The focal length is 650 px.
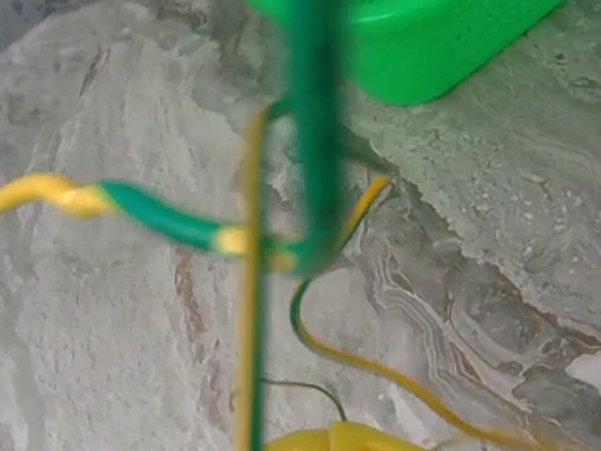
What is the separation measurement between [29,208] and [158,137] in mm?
97

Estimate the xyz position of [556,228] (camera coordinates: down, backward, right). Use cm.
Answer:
(0.2, -30.2, 12.1)

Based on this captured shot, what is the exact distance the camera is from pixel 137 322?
34.9 centimetres

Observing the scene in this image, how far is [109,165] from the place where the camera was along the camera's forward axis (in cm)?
42.8

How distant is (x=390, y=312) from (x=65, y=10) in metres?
0.426

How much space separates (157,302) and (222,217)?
2.35 inches

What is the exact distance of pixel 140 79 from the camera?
47.4cm

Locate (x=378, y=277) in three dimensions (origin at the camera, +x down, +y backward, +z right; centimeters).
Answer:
(2.5, -31.8, 3.8)

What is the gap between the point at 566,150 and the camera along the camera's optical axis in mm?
324

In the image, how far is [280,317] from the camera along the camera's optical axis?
32.3 cm

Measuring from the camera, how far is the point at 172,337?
1.105 ft

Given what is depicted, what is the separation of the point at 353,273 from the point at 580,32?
19.5cm

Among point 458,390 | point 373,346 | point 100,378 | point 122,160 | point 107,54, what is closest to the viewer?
point 458,390

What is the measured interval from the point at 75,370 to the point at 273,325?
110 mm

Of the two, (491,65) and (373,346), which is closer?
(373,346)

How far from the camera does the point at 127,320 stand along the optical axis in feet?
1.154

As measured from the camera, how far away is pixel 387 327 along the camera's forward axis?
30.2 centimetres

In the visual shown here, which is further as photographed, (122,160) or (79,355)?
(122,160)

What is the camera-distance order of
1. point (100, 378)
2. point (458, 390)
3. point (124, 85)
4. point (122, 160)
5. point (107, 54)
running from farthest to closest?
point (107, 54) → point (124, 85) → point (122, 160) → point (100, 378) → point (458, 390)

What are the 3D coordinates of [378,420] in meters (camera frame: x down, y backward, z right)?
(0.083, -0.278, 0.033)

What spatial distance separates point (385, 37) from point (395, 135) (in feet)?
0.268

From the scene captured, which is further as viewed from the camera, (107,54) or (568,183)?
(107,54)

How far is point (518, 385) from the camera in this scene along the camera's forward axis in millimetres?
267
